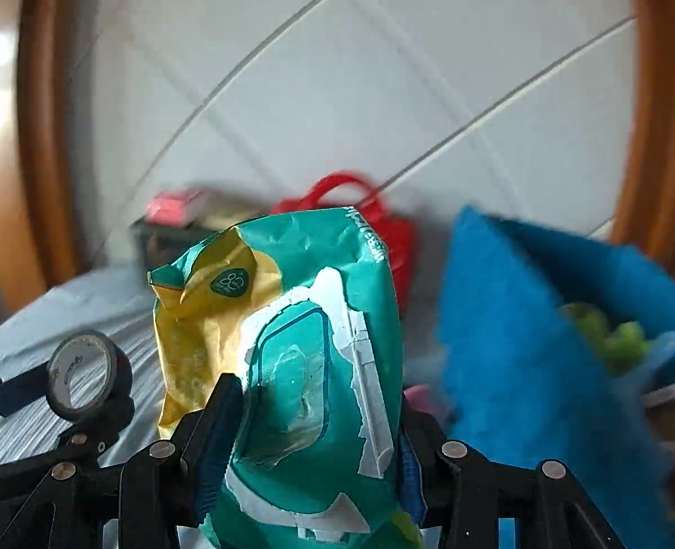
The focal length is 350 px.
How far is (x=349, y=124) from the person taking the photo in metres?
0.720

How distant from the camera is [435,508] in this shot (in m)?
0.061

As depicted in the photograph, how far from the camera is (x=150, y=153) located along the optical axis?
72.5cm

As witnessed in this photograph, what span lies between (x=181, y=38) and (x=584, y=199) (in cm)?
104.6

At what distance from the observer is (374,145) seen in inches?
29.18

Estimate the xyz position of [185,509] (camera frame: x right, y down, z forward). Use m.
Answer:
(-0.033, 0.053, 0.059)

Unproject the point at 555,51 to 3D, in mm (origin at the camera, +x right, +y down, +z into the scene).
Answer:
(539, -543, 585)

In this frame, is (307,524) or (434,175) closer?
(307,524)

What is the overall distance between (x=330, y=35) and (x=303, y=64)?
0.297ft

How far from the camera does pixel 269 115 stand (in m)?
0.697

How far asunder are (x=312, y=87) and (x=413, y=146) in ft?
0.851

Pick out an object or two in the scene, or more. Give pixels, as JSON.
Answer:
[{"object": "blue container", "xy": [513, 358]}]

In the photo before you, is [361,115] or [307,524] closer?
[307,524]

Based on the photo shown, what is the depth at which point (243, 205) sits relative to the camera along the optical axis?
2.599ft

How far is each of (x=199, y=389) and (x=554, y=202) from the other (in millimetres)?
890

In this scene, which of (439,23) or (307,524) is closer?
(307,524)

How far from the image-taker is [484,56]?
0.631 m

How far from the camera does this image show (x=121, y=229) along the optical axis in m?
0.833
